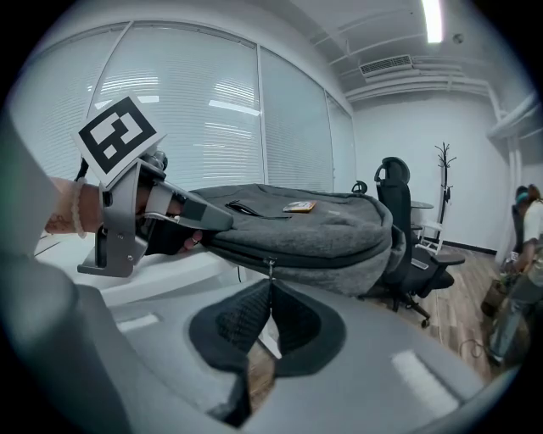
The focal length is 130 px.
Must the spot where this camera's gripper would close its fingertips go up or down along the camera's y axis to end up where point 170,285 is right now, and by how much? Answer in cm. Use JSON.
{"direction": "down", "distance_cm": 2.0}

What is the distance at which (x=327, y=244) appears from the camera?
0.323 feet

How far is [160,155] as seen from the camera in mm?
109

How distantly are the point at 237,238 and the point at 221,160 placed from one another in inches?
28.65

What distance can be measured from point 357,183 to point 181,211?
1.779m

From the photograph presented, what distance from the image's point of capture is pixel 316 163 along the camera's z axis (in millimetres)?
1317

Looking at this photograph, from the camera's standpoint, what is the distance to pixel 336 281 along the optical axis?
10.2 cm

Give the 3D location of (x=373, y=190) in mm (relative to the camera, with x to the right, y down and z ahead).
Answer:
(1955, -510, 2089)

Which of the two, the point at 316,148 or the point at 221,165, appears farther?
the point at 316,148

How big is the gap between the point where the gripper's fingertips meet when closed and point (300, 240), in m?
0.045

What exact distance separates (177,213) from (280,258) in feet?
0.366

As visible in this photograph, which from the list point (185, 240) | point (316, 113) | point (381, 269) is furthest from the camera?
point (316, 113)

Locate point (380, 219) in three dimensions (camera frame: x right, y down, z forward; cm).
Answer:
(15.1, 0.4, 14.9)

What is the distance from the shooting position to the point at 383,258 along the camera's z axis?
113 mm

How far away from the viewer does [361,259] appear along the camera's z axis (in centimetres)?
10.4

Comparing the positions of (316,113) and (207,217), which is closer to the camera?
(207,217)

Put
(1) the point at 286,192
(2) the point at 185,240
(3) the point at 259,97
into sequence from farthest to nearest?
(3) the point at 259,97 → (1) the point at 286,192 → (2) the point at 185,240

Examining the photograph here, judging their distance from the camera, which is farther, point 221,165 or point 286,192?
point 221,165

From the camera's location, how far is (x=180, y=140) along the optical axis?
0.541 meters

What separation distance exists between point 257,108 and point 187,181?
28.78 inches

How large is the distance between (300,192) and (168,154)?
2.259ft

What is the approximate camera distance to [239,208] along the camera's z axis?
10.85 inches

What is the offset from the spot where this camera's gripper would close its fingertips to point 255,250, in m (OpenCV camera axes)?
(-0.010, -0.019, 0.019)

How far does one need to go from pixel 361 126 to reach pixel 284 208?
305.5cm

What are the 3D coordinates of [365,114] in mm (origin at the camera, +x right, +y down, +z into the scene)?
(1883, -2080, 1859)

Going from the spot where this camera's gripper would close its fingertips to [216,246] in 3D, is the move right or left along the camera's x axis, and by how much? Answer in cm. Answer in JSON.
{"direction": "left", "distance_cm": 6.4}

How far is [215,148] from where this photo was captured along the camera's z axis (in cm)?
67.4
